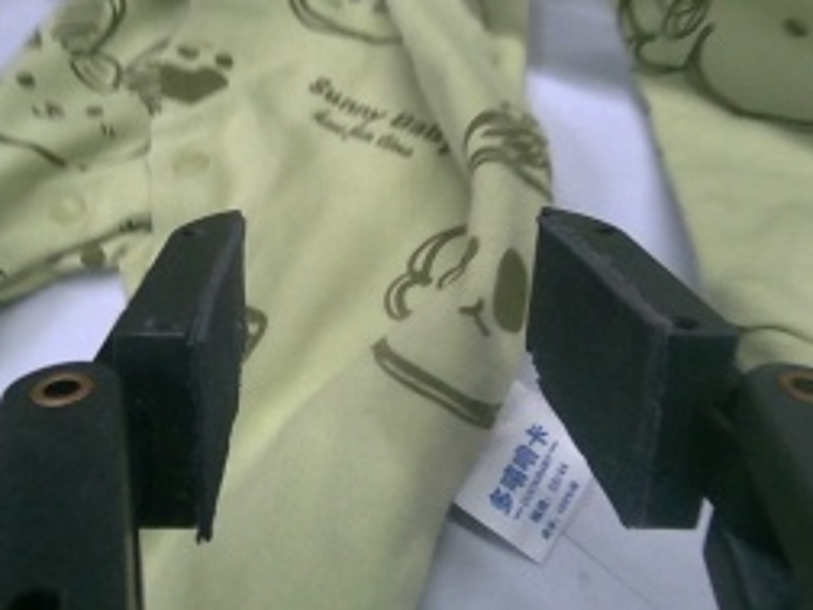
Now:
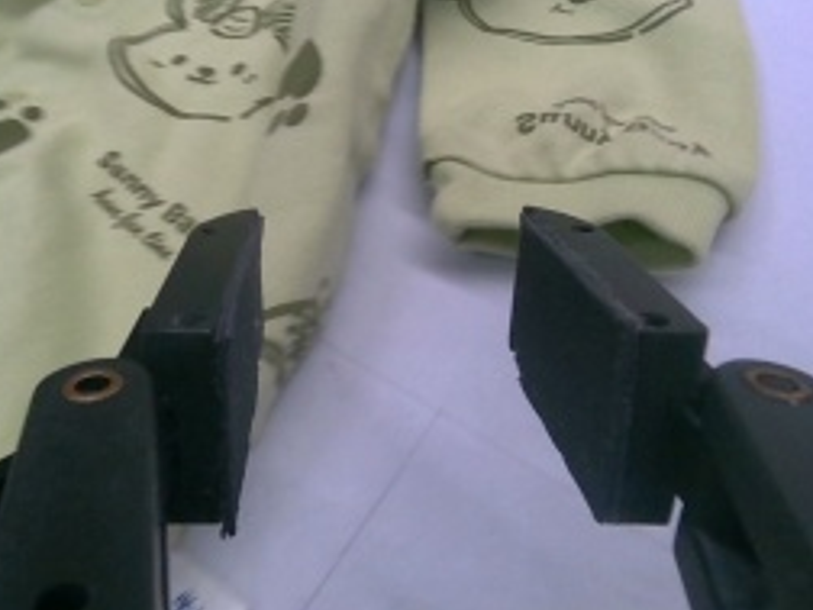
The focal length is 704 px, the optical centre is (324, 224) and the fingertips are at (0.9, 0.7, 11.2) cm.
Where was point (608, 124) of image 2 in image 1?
out of view
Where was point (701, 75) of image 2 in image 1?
out of view
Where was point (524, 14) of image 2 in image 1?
[785, 88]
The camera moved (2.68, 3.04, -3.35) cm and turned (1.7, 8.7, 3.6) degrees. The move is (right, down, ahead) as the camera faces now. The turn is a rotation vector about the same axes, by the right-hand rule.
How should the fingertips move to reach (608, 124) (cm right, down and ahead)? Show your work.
Match in image 1: out of view, so can't triangulate
Depth ≈ 17.8 cm
Right of the camera = (x - centre x) × depth / focal length = (608 - 324) × 17.8 / 704 = 7.2 cm
Down from the camera = (y - centre y) × depth / focal length = (124 - 224) × 17.8 / 704 = -2.5 cm
Offset = (right, down, depth) - fingertips = (7.2, -2.5, 17.8) - (0.9, 0.7, 11.2) = (6.3, -3.2, 6.6) cm
If I closed now, would that point be between the fingertips? no
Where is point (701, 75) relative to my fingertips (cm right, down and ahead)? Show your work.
Match in image 1: out of view, so can't triangulate
Depth ≈ 18.5 cm
Right of the camera = (x - centre x) × depth / focal length = (701 - 324) × 18.5 / 704 = 9.9 cm
Down from the camera = (y - centre y) × depth / focal length = (75 - 224) × 18.5 / 704 = -3.9 cm
Offset = (right, down, depth) - fingertips = (9.9, -3.9, 18.5) - (0.9, 0.7, 11.2) = (9.0, -4.6, 7.3) cm
If I closed now, would that point be between the fingertips? no
